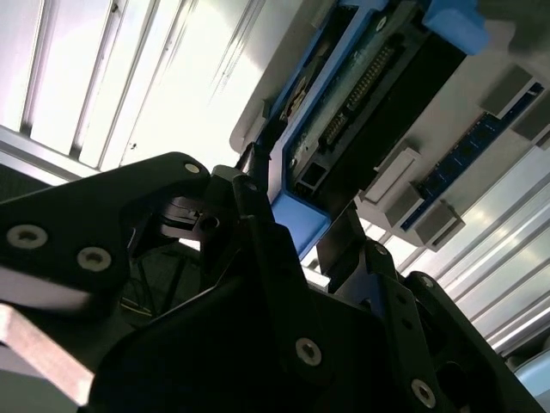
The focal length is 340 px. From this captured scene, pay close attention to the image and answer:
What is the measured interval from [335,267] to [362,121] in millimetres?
54

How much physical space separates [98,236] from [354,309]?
6.3cm

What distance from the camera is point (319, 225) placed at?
0.404 ft

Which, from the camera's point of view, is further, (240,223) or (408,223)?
(408,223)

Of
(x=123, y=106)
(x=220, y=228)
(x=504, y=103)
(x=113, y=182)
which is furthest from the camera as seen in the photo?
(x=123, y=106)

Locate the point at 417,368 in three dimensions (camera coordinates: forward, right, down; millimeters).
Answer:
(71, 30, 34)

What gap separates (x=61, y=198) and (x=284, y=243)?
0.05m

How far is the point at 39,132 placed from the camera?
27.6 centimetres

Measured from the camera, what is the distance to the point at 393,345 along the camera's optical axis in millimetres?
75

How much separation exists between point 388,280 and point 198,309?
5.5cm

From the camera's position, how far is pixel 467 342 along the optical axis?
0.311 feet

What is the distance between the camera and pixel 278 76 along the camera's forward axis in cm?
24.7

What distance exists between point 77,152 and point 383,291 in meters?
0.28

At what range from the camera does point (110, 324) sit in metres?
0.06

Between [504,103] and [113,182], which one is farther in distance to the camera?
[504,103]

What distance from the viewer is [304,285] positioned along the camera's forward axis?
78 mm

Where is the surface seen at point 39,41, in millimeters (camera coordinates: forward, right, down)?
(241, -167, -117)

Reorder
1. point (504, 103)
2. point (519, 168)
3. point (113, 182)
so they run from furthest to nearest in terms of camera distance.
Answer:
point (519, 168) > point (504, 103) > point (113, 182)

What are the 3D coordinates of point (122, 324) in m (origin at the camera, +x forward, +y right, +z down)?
(0.063, -0.028, 0.022)

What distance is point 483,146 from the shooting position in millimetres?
242

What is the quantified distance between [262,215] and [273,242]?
0.53 inches

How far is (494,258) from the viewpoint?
13.26 inches

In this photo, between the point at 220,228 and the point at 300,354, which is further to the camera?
the point at 220,228
